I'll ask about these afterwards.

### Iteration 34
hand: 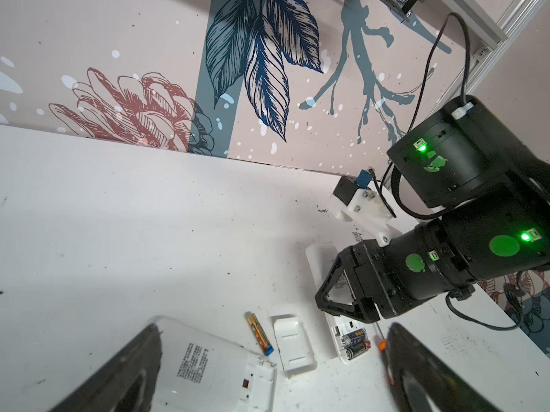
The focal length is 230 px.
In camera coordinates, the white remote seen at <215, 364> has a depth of 8.3 inches.
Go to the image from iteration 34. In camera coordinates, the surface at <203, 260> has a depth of 11.9 inches.
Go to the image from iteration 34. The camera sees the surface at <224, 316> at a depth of 10.3 inches.

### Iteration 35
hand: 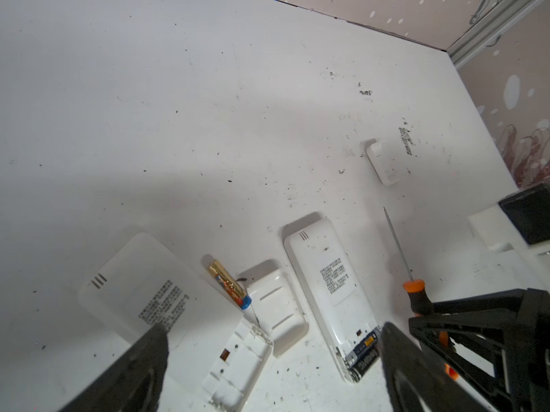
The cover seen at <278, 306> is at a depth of 7.8 inches.
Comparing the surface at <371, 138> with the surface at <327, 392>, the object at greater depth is the surface at <371, 138>.

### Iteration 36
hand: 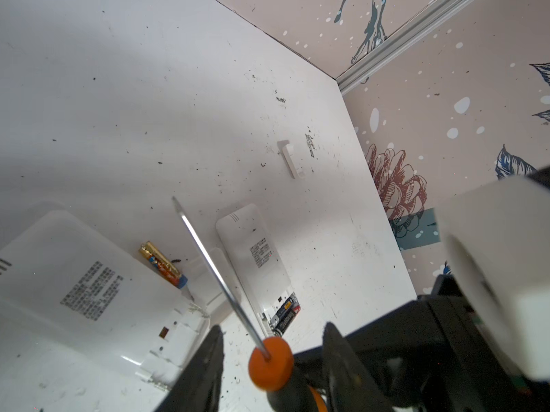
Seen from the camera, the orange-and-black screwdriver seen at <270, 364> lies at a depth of 3.9 inches.
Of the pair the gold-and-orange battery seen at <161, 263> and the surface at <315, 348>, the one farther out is the gold-and-orange battery seen at <161, 263>.
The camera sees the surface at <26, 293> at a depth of 4.6 inches.

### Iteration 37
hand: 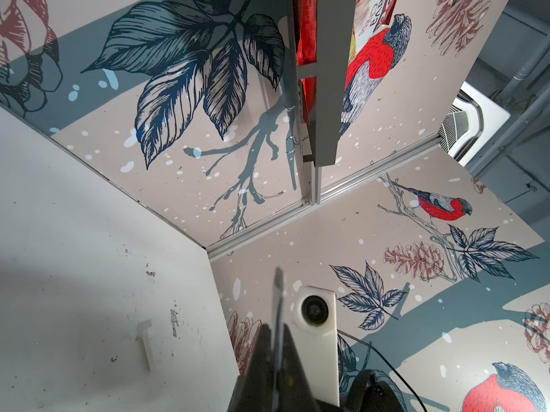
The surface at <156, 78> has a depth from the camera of 13.9 inches.
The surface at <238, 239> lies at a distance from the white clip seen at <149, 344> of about 20.3 inches.
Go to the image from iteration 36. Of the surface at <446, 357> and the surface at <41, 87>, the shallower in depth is the surface at <446, 357>.

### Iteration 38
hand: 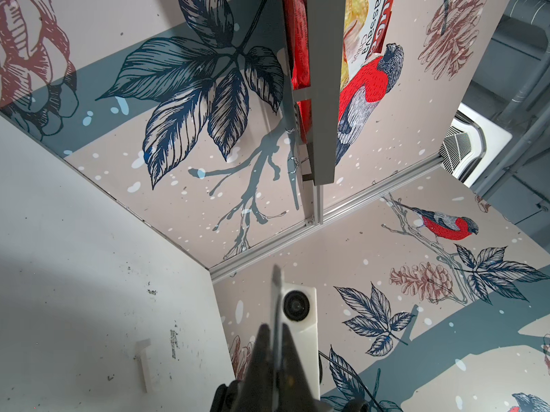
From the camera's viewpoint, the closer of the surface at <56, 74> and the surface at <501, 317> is the surface at <56, 74>.
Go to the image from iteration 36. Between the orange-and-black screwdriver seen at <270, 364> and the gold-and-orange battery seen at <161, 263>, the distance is 4.6 inches.

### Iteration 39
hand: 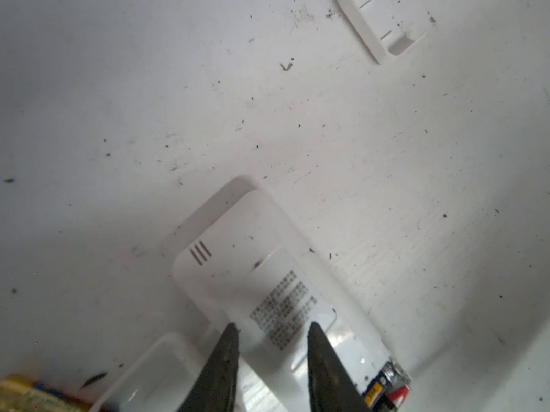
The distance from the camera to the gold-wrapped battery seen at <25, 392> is 3.4 inches.
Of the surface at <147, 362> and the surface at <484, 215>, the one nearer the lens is the surface at <147, 362>.
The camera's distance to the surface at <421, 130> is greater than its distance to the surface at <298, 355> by 1.9 inches.
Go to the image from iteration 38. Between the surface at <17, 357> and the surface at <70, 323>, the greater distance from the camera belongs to the surface at <70, 323>.
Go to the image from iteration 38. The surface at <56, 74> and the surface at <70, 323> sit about 11.3 inches from each other.
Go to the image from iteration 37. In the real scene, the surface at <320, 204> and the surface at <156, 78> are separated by 25.3 inches, point to point.
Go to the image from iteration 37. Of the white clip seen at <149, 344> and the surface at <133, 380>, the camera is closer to the surface at <133, 380>.
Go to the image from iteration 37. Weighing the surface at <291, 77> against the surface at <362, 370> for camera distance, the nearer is the surface at <291, 77>.
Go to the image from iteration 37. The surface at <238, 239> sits 33.1 inches from the camera.
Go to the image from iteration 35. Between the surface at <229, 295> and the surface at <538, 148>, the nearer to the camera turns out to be the surface at <229, 295>.
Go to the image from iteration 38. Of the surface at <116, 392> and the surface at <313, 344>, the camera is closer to the surface at <313, 344>.
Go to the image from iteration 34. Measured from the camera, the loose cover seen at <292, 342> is 10.6 inches away.
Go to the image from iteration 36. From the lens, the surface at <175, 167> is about 8.5 inches away.
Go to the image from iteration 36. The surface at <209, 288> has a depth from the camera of 8.1 inches.
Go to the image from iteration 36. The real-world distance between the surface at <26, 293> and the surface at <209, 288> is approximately 4.5 inches.
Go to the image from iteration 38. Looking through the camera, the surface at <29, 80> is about 11.2 inches away.
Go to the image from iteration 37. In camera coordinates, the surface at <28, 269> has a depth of 8.6 inches.
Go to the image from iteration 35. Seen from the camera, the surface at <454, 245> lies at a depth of 12.7 inches.
